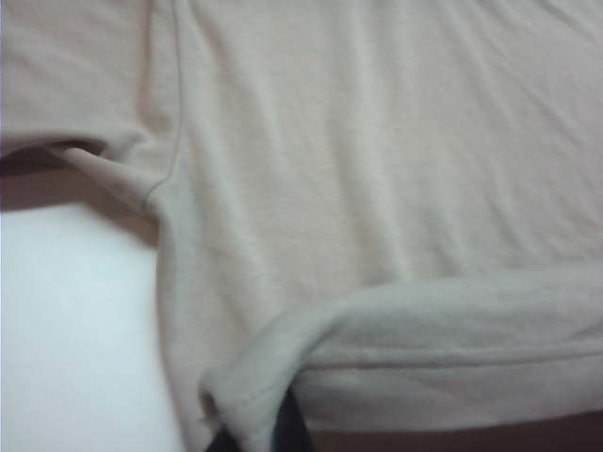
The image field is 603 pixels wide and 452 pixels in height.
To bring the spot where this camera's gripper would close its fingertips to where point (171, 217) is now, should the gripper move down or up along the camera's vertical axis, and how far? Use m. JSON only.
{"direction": "up", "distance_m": 0.042}

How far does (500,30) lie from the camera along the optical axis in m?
0.321

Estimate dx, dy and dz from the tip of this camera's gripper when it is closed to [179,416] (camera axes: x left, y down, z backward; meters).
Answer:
(0.042, 0.038, -0.076)

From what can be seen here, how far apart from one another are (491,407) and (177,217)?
16.9 cm

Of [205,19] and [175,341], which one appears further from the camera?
[205,19]

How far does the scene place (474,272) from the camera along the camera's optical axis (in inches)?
8.92

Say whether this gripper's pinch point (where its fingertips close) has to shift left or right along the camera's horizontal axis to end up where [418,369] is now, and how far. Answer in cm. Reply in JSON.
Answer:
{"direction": "right", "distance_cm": 5.7}

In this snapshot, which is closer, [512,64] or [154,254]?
[154,254]

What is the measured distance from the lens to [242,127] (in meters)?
0.230

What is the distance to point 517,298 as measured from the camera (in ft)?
0.701

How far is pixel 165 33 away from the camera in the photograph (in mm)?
244

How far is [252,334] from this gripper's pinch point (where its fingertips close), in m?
0.092

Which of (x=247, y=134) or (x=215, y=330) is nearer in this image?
(x=215, y=330)

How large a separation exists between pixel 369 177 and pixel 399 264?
0.051 m

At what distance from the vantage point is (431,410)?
7.55 inches

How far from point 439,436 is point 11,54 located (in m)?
0.280

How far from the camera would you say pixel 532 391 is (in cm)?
20.3

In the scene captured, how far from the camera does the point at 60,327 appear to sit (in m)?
0.173

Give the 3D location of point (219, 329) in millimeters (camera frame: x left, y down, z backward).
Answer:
(39, 44, -186)

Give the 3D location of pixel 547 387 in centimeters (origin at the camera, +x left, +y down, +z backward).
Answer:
(-11.3, 7.6, -20.4)

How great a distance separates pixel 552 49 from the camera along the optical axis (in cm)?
32.8

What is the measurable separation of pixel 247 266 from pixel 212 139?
0.072 metres

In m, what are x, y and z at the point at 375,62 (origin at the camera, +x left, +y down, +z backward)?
(-0.042, -0.105, -0.274)

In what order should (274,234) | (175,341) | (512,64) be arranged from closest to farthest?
(175,341), (274,234), (512,64)

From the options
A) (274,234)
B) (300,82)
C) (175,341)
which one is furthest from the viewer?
(300,82)

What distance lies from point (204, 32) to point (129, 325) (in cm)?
17.2

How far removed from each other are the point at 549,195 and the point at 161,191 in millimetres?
224
